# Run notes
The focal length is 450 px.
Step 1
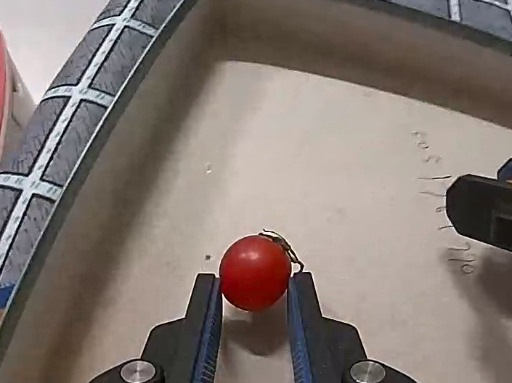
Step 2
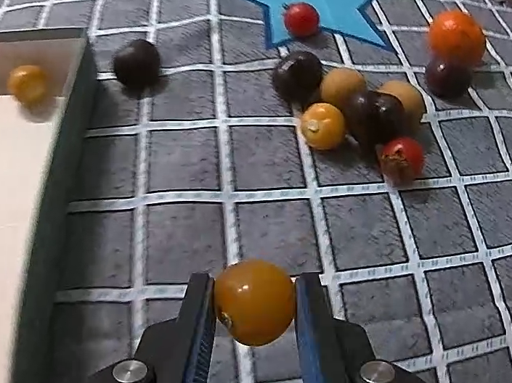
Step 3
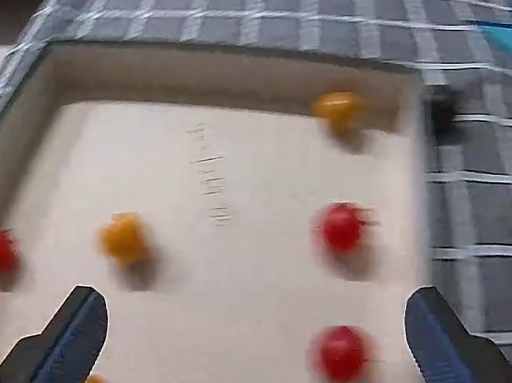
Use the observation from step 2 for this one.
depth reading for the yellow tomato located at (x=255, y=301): 4.3 inches.
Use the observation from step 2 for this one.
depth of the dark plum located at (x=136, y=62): 8.8 inches.
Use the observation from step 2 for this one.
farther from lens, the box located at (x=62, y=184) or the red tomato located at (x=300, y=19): The red tomato.
